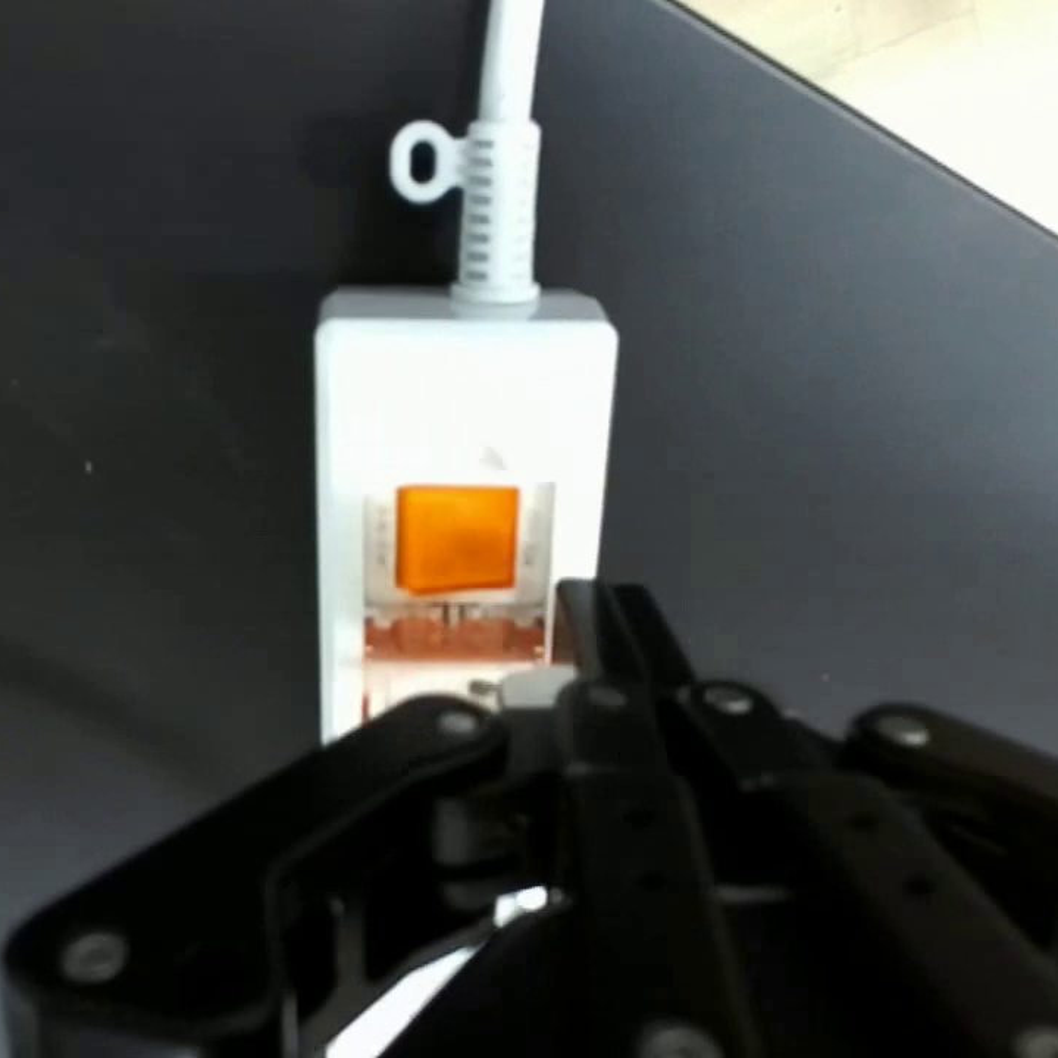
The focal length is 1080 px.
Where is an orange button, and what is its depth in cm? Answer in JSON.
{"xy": [459, 537], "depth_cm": 18.1}
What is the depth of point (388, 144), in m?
0.198
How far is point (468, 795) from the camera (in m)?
0.117
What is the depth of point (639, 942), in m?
0.079
